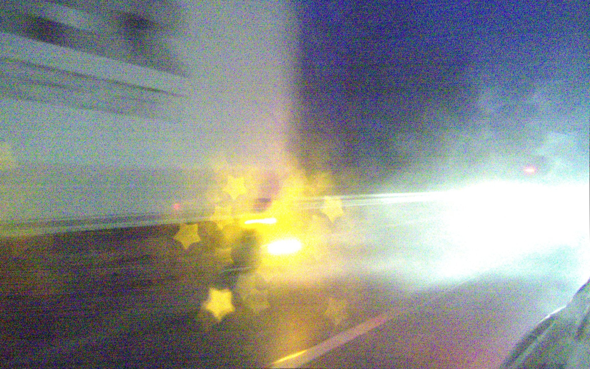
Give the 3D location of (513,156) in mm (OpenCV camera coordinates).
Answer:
(52910, -5586, 72605)

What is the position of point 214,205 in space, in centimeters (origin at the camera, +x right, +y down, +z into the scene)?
(-84, 26, 335)

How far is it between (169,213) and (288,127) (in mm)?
37408

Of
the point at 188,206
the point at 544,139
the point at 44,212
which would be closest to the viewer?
the point at 44,212

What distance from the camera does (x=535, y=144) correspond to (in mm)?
71148

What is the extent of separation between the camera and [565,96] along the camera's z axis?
2114 millimetres

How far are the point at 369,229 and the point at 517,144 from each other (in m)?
83.0

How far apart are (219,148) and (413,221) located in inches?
386

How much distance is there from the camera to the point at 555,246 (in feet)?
23.4

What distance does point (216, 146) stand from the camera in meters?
3.44

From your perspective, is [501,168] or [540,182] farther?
[501,168]

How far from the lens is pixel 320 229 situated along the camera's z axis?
30.1 ft

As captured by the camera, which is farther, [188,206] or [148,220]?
[188,206]

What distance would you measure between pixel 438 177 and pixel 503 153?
104 feet

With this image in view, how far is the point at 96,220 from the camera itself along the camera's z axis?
260cm

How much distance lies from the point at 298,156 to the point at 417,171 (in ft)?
85.7

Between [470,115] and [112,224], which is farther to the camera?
[470,115]

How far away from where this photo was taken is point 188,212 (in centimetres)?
314

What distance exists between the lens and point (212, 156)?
3384 mm

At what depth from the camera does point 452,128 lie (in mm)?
59324

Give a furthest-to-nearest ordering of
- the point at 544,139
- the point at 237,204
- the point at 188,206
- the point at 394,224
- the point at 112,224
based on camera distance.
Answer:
the point at 544,139 → the point at 394,224 → the point at 237,204 → the point at 188,206 → the point at 112,224

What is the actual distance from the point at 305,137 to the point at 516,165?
6216 cm

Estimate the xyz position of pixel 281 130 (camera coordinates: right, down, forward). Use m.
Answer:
(-1.28, -6.13, 38.84)
